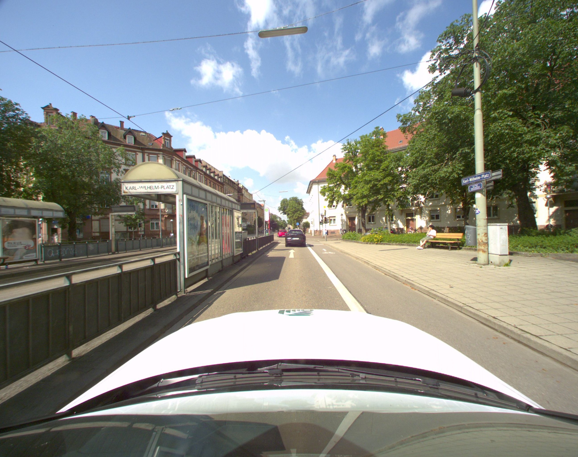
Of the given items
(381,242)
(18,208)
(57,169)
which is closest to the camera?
(18,208)

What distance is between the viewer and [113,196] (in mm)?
21164

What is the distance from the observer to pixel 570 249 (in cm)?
780

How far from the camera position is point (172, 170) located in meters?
5.02

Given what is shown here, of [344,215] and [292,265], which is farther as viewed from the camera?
[344,215]

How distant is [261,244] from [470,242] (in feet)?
40.7

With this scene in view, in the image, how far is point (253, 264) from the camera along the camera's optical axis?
9.52m

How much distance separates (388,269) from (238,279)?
5.05 m

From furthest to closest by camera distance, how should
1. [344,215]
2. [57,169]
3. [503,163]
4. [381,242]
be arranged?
[344,215], [57,169], [381,242], [503,163]

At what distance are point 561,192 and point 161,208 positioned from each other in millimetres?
51483

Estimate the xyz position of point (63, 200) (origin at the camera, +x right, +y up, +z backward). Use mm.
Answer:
(-18867, 2128, -17786)

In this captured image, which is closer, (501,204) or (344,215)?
(501,204)

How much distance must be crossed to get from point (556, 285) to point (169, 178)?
8.64 m

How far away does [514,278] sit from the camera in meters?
5.41

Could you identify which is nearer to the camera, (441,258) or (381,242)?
(441,258)

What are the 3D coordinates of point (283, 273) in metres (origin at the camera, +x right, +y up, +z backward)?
(-0.34, -1.56, -7.46)

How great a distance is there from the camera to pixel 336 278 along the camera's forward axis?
6.54 m

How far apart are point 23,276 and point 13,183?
16.0 metres

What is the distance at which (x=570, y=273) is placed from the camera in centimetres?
554

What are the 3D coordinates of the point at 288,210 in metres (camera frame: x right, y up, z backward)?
(-1.59, 5.45, -71.20)

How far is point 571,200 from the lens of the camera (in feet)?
66.8

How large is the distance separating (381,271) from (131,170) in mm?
7784

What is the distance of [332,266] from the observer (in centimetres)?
868
